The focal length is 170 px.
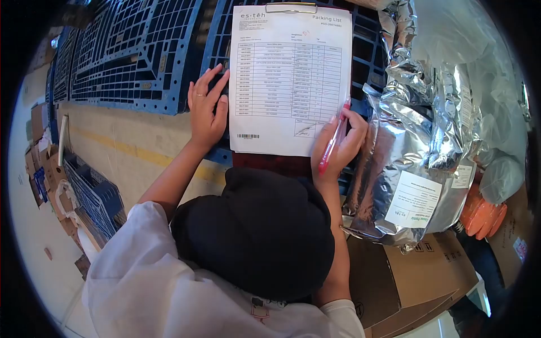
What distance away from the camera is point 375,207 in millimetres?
238

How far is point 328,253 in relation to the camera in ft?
0.907

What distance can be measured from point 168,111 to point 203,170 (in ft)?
0.912

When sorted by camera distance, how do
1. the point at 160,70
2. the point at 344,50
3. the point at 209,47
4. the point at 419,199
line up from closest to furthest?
the point at 419,199 → the point at 344,50 → the point at 209,47 → the point at 160,70

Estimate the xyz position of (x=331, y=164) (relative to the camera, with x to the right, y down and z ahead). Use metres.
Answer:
(0.091, -0.010, 0.261)

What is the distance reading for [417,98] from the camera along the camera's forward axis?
0.215 m

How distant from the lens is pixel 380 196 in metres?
0.230

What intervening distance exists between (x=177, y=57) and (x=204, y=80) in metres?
0.127

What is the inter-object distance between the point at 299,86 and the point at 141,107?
404 millimetres

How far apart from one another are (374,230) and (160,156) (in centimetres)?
71.2

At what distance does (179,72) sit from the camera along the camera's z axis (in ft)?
0.969

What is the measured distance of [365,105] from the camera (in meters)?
0.267

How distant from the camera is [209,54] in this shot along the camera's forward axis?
271 mm

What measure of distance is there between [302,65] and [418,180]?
0.857 feet

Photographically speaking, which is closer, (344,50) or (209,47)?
(344,50)

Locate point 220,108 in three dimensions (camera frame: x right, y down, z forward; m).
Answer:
(-0.091, -0.107, 0.277)

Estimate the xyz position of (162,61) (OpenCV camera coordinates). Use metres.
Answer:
(-0.262, -0.256, 0.286)

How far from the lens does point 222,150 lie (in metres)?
0.354

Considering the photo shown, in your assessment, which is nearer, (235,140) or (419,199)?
(419,199)

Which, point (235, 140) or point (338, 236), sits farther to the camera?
point (235, 140)

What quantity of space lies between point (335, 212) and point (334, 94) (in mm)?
211

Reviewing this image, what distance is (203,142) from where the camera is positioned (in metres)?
0.296

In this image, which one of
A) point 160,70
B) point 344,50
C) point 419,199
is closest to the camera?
point 419,199
